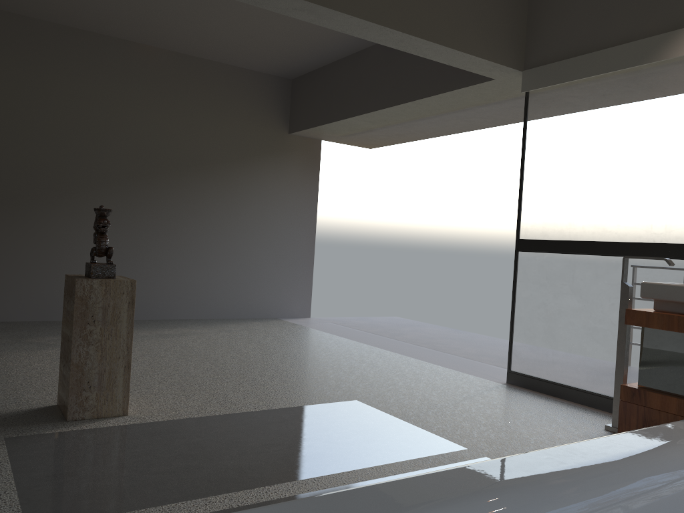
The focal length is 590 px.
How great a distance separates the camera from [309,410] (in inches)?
132

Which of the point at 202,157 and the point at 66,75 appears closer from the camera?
the point at 66,75

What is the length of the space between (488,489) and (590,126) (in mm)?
6220

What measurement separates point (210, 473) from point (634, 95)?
929 cm

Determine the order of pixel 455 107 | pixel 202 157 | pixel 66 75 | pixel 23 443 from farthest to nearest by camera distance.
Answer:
pixel 202 157 → pixel 66 75 → pixel 455 107 → pixel 23 443

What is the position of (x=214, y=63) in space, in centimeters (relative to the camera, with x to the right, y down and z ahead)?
(-148, -217, 686)

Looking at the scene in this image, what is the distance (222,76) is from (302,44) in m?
1.29

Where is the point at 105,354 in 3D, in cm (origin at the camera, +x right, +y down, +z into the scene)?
(-118, 52, 297)

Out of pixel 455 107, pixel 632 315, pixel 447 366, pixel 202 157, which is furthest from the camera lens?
pixel 202 157

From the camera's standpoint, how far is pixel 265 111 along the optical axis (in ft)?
23.8

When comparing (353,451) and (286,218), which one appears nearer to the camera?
(353,451)

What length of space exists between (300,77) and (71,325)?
16.6 feet

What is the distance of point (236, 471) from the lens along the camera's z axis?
239cm

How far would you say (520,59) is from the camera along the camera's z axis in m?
4.35

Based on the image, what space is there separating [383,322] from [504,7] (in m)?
4.44

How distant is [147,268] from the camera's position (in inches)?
257

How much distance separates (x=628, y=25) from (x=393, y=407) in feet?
9.12

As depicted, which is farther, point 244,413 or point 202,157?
point 202,157

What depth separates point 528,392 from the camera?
4.17 metres

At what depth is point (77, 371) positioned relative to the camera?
290 cm

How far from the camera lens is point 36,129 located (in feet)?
19.3

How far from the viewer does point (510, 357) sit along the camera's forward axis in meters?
4.42

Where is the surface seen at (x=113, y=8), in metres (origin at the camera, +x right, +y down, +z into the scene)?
(-2.10, -2.23, 5.46)
